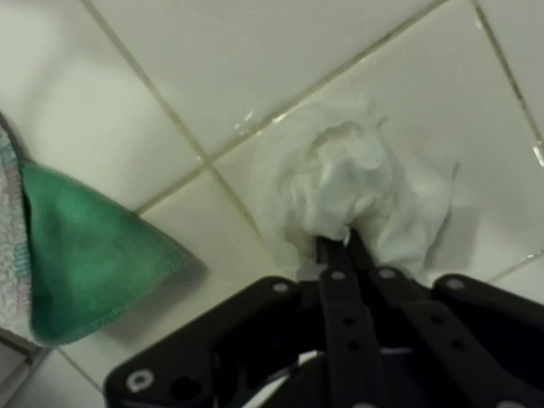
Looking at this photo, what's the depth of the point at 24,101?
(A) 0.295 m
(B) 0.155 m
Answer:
(B) 0.155 m
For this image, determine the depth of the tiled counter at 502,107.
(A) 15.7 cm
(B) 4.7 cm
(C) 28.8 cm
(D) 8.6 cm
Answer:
(A) 15.7 cm
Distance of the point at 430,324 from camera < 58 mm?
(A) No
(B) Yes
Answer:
(A) No
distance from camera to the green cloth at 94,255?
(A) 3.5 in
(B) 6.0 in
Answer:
(B) 6.0 in
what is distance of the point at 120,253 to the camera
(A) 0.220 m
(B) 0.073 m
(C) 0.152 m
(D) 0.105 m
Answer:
(C) 0.152 m
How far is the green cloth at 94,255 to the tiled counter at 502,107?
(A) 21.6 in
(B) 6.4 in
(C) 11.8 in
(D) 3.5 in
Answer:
(B) 6.4 in
